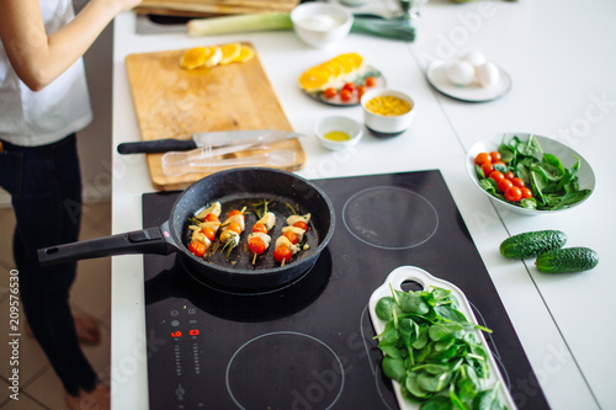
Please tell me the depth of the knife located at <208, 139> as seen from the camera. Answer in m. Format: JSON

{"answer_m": 1.46}

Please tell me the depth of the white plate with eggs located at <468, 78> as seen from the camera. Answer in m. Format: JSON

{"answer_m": 1.63}

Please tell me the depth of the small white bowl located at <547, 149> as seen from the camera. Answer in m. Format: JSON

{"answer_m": 1.45}

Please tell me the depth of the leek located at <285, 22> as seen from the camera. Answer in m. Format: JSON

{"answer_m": 1.77}

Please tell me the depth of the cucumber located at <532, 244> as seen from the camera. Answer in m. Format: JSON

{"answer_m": 1.31}

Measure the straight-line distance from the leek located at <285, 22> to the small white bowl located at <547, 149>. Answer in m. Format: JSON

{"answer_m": 0.63}

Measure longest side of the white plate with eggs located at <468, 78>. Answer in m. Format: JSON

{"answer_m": 0.16}

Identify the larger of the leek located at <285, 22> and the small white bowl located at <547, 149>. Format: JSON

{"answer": "leek"}

